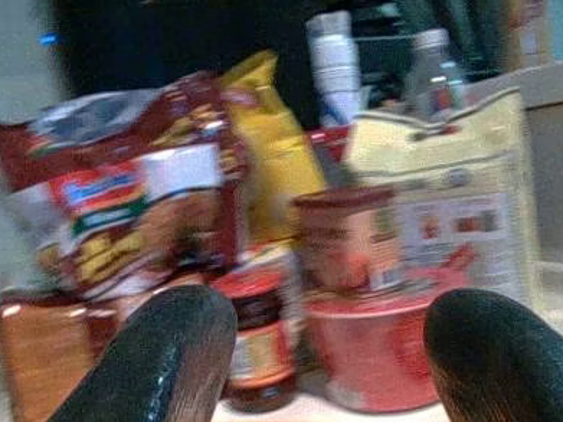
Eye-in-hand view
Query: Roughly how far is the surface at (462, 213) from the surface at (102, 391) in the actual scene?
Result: 48.9 cm
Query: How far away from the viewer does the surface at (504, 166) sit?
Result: 50.1 cm
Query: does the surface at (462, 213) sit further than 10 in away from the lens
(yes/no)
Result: yes
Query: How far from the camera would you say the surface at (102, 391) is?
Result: 6.7 cm
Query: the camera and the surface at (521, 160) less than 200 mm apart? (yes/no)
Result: no
